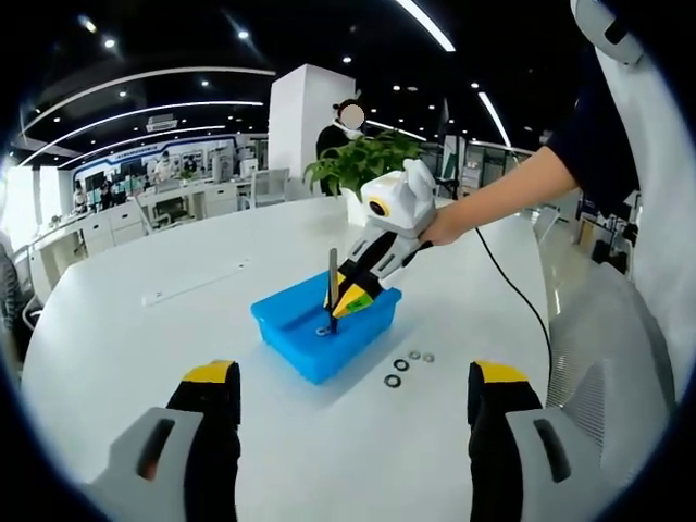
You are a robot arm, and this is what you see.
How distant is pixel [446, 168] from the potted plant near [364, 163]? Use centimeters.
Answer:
150.8 cm
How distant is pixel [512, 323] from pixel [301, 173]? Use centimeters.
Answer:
316.0 cm
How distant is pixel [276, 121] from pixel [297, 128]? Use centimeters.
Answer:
63.0 cm
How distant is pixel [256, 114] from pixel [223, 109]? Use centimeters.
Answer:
86.6 cm
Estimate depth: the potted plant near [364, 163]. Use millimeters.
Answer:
612 mm
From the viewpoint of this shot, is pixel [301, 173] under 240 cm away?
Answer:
No
